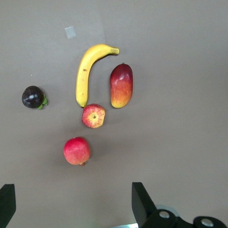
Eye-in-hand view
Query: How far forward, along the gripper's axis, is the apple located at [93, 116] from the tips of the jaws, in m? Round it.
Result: 0.37 metres or so.
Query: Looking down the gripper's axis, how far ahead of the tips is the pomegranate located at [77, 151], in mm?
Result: 383 millimetres forward.
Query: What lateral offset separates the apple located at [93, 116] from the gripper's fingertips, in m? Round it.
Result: From here, 0.03 metres to the right.
